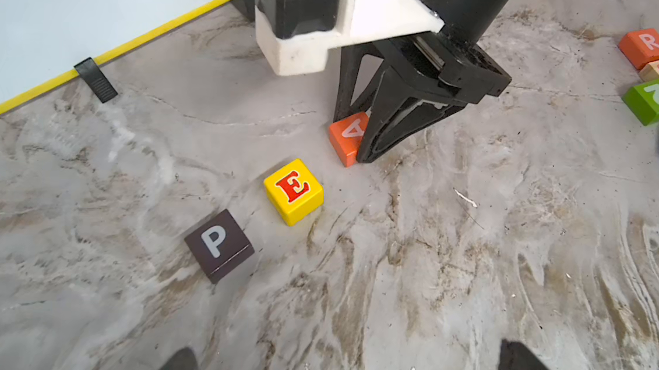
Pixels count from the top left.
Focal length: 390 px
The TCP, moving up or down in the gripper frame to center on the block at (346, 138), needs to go 4 cm down.
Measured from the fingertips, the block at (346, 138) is 19 cm away.
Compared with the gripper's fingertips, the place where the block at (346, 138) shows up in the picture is higher.
